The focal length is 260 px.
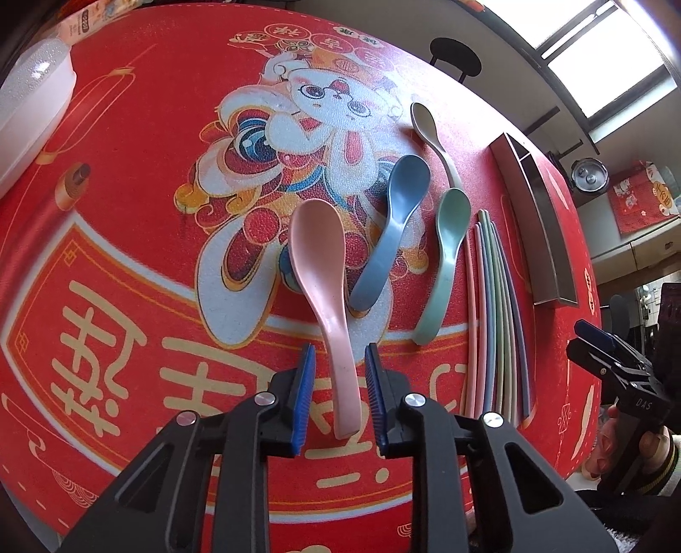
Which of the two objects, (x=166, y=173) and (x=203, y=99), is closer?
(x=166, y=173)

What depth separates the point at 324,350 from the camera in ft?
0.511

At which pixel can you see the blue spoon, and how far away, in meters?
[390, 226], 0.176 meters

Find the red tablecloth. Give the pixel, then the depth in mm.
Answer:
(128, 192), 132 mm

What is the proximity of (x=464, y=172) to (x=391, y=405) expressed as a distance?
0.295 metres

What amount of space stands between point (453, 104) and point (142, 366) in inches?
20.42

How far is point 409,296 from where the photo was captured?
0.189m

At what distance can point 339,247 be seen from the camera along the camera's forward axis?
161mm

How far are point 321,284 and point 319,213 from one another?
4.4 cm

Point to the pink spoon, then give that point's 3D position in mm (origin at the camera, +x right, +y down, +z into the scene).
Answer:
(321, 289), at (-9, 4, 152)

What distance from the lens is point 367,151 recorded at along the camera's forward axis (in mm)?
217

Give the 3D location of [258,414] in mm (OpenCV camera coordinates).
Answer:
(-23, 38, 67)

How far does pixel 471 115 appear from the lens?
13.90 inches

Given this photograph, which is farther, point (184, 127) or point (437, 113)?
point (437, 113)

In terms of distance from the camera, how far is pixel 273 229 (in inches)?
6.51

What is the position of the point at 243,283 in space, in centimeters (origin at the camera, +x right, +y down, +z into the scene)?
(-5.7, 0.0, 14.9)

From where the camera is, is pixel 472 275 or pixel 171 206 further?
pixel 472 275

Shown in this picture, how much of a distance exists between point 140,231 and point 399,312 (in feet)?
0.610

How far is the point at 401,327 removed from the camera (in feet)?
0.589

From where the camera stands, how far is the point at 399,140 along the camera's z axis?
0.241 meters
